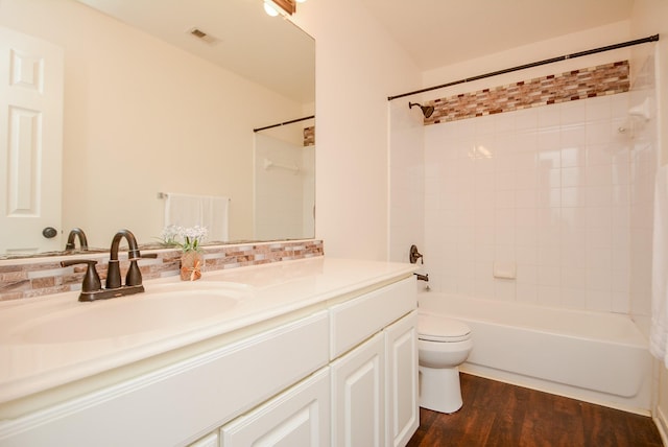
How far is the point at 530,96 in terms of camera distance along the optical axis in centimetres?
254

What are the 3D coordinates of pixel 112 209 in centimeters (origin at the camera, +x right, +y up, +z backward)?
(-67, 4, -96)

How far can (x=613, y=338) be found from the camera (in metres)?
1.84

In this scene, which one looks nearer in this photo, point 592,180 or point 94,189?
point 94,189

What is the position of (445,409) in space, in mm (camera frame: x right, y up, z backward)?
(609, -1021, -1737)

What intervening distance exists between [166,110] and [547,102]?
2693 millimetres

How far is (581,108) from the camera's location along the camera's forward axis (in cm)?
236

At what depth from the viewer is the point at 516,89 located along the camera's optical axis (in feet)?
8.51

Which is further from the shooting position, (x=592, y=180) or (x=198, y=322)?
(x=592, y=180)

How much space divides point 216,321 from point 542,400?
2087 millimetres

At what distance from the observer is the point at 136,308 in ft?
2.66

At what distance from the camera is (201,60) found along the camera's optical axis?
1.19 metres

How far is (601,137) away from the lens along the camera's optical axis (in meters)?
2.30

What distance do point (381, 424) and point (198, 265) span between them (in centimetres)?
85

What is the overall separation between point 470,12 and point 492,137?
0.99 meters

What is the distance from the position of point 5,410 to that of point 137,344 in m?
0.14

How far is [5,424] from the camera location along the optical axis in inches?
14.1

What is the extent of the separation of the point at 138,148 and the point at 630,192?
2.93 metres

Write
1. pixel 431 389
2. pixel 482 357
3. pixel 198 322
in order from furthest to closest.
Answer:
pixel 482 357, pixel 431 389, pixel 198 322

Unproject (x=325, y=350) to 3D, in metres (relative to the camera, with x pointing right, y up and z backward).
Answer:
(-0.02, -0.35, -0.86)

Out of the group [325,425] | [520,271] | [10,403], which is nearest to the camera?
[10,403]

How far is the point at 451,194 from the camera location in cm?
289

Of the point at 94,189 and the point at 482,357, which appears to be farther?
the point at 482,357
